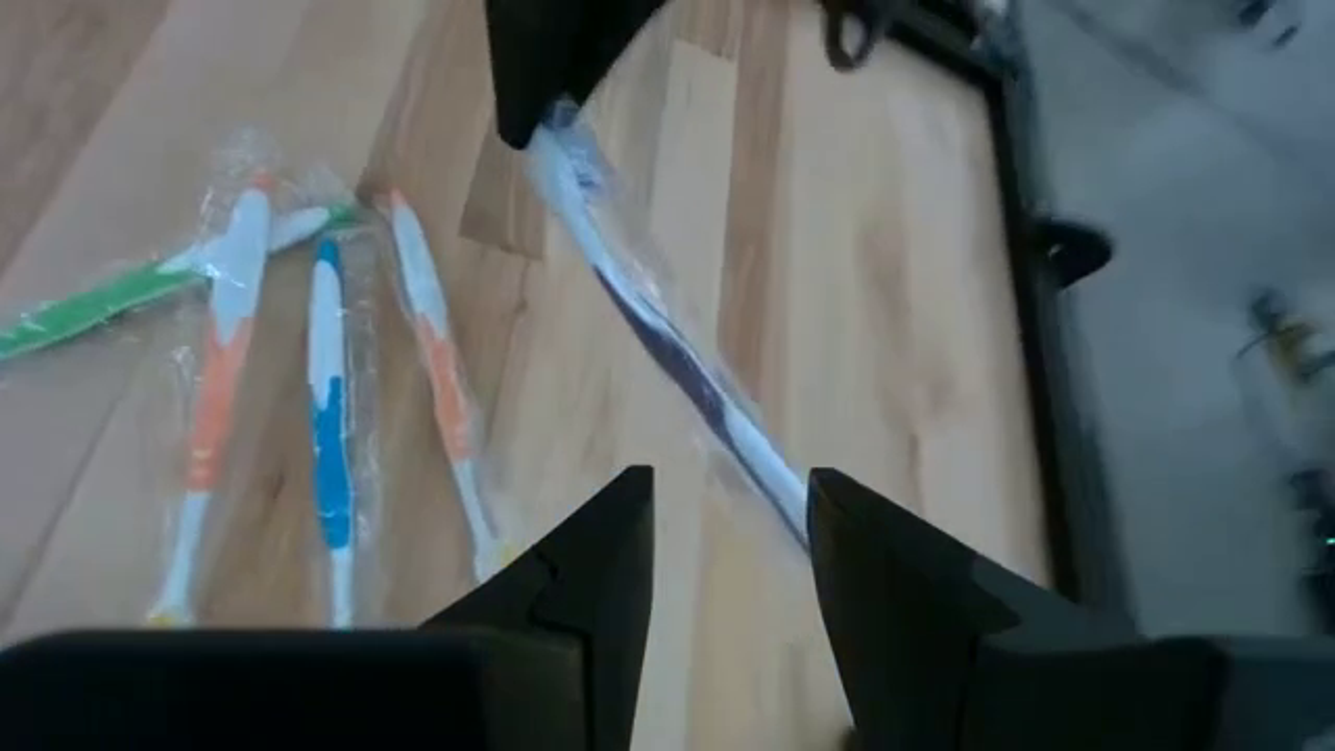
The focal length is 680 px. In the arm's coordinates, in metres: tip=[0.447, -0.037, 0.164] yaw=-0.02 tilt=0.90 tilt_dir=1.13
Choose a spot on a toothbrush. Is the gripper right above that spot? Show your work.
Toothbrush: at (238, 259)
Spot straight below the gripper: (484, 603)
Error right in the image ≈ -0.106 m
Error up in the image ≈ 0.115 m
Image right, in the arm's axes = (cos(yaw), sin(yaw)) = (cos(-0.02), sin(-0.02)) = (1.000, -0.020)
Image up, in the arm's axes = (-sin(yaw), cos(yaw)) = (0.020, 1.000)
Move = error right * image right + error up * image up = -0.106 * (1.000, -0.020) + 0.115 * (0.020, 1.000) = (-0.104, 0.117) m
New position = tip + move = (0.447, -0.037) + (-0.104, 0.117) = (0.343, 0.080) m
Distance to move = sqrt((-0.104)^2 + 0.117^2) = 0.157 m
Lined up (within 0.02 m)? 0.157 >= 0.02, so no
